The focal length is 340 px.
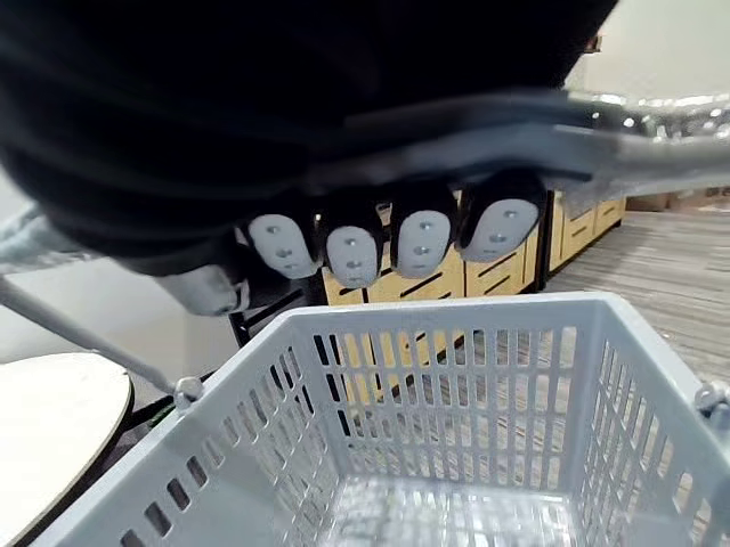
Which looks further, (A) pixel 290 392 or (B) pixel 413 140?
(A) pixel 290 392

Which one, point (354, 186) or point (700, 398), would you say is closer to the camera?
point (354, 186)

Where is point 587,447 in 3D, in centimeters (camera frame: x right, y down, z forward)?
(17.4, 12.1, 25.7)

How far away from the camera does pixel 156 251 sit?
7.0 centimetres

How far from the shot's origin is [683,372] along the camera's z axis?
133mm

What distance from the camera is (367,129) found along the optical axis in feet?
0.202

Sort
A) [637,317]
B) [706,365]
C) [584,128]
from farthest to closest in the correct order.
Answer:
[706,365] > [637,317] > [584,128]

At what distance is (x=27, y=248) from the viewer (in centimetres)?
7.5

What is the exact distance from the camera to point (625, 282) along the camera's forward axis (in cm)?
159.4

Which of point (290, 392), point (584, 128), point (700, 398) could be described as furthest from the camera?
point (290, 392)

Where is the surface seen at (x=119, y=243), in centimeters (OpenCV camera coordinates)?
(-4.6, -0.8, 6.6)

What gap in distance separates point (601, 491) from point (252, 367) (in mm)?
252

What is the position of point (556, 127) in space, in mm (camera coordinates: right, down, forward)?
(35, -28, 61)

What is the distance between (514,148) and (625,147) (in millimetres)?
18

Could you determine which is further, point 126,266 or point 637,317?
point 637,317

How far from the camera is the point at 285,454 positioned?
275mm

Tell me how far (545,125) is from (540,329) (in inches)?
8.80

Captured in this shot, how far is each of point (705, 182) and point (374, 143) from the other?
6.1 centimetres

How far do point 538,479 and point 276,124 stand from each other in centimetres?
36.5

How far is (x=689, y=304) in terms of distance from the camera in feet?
4.499

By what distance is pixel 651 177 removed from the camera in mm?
62

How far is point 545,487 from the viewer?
0.979ft

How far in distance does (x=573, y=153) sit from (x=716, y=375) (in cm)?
148.9
